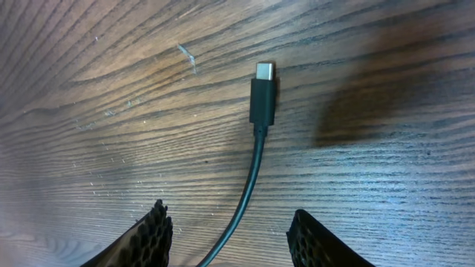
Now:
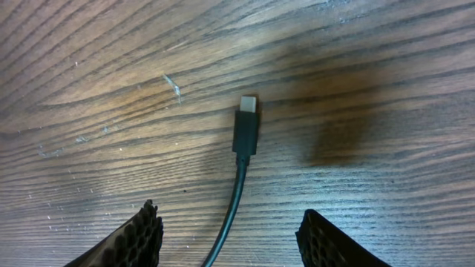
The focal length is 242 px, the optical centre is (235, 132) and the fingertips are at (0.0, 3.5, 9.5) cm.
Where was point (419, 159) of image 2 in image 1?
[464, 128]
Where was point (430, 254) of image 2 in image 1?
[470, 232]
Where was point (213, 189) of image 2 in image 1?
[233, 160]
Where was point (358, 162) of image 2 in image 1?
[388, 132]
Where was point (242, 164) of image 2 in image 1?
[259, 135]
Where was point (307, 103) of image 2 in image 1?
[330, 67]
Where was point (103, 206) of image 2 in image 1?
[135, 175]
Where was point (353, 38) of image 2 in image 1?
out of view
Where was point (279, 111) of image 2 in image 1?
[298, 77]
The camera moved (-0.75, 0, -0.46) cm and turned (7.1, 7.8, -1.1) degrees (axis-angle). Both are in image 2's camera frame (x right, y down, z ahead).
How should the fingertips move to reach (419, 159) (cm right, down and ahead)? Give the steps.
Match in image 1: (464, 128)
Lens distortion: small
With the camera's turn undone = (464, 128) rotated by (-7.1, -7.8, 1.1) degrees = (409, 161)
Shift in x = 409 − 419 = -10 px
Pixels from centre = 409 − 235 = 174 px
Depth = (focal length × move right − pixels from centre × move ahead) ÷ shift = (242 × (-0.75) − 174 × (-0.46)) ÷ (-10) = (-181.5 − (-80.04)) ÷ (-10) = -101.46 ÷ (-10) = 10.1 cm
Right of the camera ≈ 7.8 cm
Down from the camera ≈ 1.2 cm
From the fingertips = (right, down, depth) − fingertips = (7.8, 1.2, 10.1) − (0.0, 3.5, 9.5) = (7.8, -2.3, 0.6) cm
If I closed now, would that point be between the fingertips? no
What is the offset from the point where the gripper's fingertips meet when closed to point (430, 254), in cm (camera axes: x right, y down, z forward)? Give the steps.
Match in image 1: (470, 232)
Lens distortion: small
With the camera's turn undone = (470, 232) rotated by (-7.1, -7.8, 1.1) degrees = (422, 259)
Shift in x = 422 − 430 = -8 px, too small to triangulate
Depth by eye ≈ 11.1 cm
Right of the camera ≈ 9.1 cm
Down from the camera ≈ 5.7 cm
From the fingertips = (right, down, depth) − fingertips = (9.1, 5.7, 11.1) − (0.0, 3.5, 9.5) = (9.1, 2.2, 1.6) cm
If I closed now, would that point be between the fingertips? no
